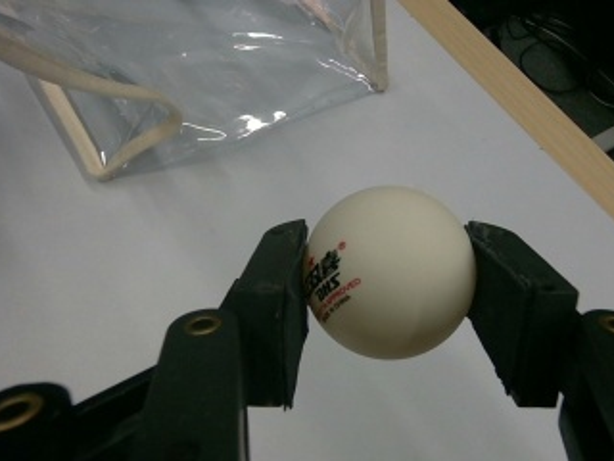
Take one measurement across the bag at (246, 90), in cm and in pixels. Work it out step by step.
Physical span ~ 27.1 cm
Edges: (33, 90), (384, 90)
Span in pixels = 384 - 33 = 351 px
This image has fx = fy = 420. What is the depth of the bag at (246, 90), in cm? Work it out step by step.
Depth = focal length * physical span / span in pixels = 420 * 27.1 / 351 = 32.4 cm
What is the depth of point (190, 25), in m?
0.36
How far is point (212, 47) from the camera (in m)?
0.36
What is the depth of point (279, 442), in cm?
22.5
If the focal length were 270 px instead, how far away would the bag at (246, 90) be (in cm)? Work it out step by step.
Depth = focal length * physical span / span in pixels = 270 * 27.1 / 351 = 20.8 cm
